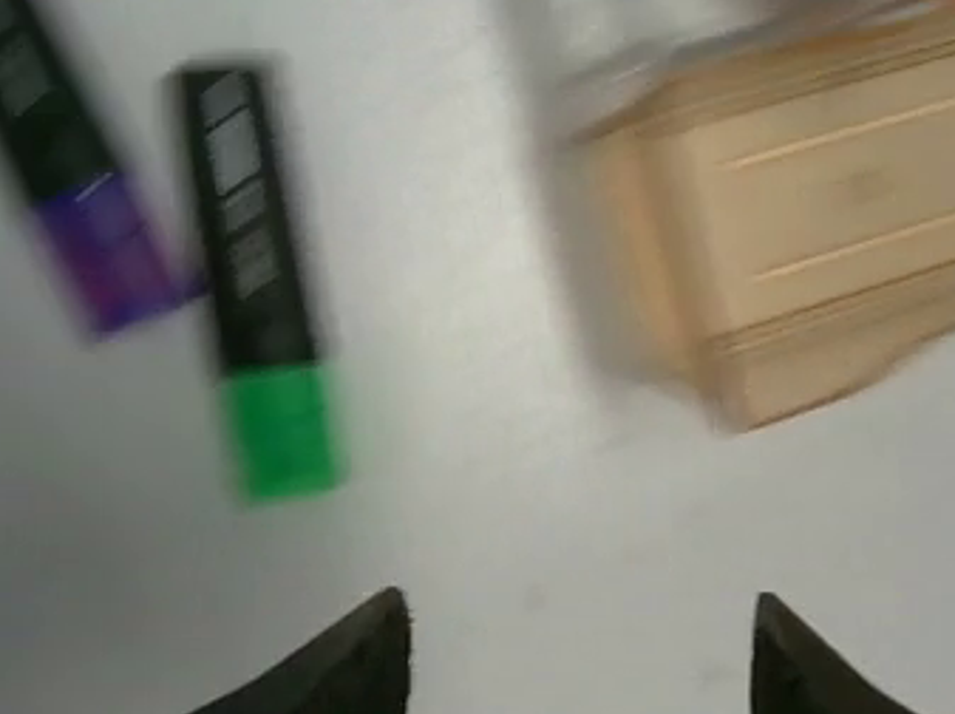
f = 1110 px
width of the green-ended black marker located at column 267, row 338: 0.8 inches
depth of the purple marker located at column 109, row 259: 10.0 inches
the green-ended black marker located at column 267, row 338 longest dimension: 4.1 inches
